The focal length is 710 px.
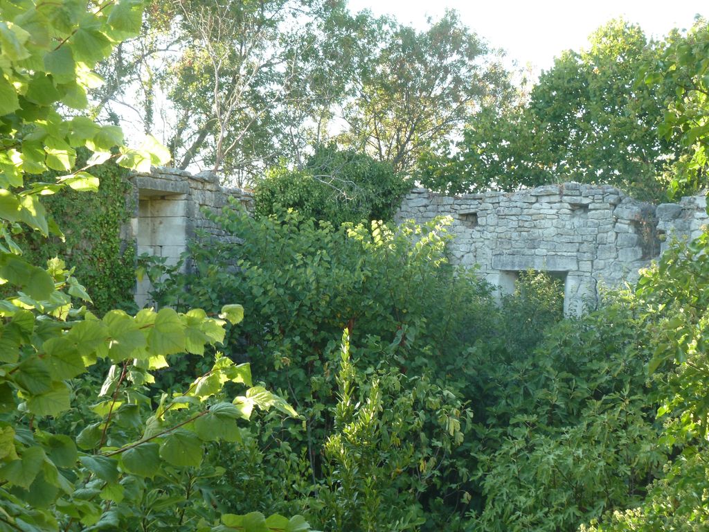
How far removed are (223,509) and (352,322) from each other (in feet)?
8.76

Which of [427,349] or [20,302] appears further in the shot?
[427,349]

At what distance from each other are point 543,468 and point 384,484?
981 mm

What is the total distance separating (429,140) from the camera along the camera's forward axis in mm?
19062

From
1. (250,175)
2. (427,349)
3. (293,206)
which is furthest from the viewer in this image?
(250,175)

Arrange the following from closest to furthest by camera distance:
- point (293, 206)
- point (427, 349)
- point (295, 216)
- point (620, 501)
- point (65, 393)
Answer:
point (65, 393)
point (620, 501)
point (427, 349)
point (295, 216)
point (293, 206)

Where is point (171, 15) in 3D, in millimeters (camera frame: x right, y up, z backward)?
(-4055, 5542, -15812)

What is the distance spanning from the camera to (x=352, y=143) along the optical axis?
1892 centimetres

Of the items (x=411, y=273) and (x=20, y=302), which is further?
(x=411, y=273)

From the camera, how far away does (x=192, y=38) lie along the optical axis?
1614 cm

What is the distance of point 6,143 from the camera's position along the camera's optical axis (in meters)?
1.30

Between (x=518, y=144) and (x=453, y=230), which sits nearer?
(x=453, y=230)

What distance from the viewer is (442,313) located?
573cm

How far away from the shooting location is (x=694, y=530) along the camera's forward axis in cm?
229

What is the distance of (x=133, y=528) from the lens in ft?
7.63

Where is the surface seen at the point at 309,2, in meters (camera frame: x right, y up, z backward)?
(-1.05, 6.20, -16.80)

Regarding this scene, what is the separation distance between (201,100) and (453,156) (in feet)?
20.2

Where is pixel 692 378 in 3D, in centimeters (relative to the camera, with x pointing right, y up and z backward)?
(122, -41, -259)

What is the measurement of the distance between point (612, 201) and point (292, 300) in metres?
5.34

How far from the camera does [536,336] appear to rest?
647cm

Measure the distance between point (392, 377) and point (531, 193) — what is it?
615 cm

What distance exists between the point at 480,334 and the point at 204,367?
245 centimetres

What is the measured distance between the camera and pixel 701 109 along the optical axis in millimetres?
2500
